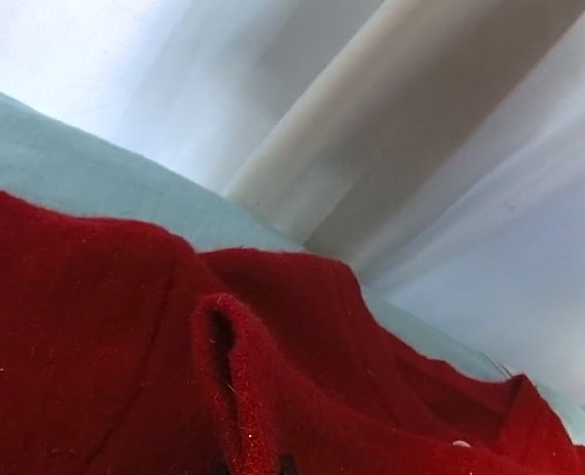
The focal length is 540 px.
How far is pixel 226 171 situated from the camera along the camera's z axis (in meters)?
0.330

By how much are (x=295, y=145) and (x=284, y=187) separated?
0.034 meters

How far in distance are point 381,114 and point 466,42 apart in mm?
67

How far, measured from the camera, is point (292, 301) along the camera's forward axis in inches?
9.71

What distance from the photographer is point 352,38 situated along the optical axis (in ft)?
0.900

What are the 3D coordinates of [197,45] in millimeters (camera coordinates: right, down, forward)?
(-49, -107, 279)

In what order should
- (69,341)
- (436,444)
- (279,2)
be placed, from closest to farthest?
(69,341), (436,444), (279,2)

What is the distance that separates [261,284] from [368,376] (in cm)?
7.0

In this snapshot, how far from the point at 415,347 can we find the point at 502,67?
177 mm

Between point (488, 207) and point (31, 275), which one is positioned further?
point (488, 207)

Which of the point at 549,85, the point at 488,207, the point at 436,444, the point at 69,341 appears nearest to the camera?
the point at 69,341

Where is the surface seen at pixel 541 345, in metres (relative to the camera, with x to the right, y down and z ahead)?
(0.236, 0.092, 0.461)

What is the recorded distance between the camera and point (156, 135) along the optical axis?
1.033 feet

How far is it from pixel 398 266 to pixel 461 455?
18.3 cm

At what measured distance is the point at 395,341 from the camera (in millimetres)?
292

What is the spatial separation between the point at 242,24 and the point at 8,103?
0.129 metres

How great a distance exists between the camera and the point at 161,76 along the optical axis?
11.45 inches

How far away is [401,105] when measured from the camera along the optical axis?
1.010ft

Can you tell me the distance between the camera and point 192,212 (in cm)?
27.5

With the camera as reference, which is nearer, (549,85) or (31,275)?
(31,275)

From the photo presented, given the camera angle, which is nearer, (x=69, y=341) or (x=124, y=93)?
(x=69, y=341)

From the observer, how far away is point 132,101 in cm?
30.0

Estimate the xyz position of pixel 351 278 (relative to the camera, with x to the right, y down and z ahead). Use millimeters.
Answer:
(31, 21, 280)
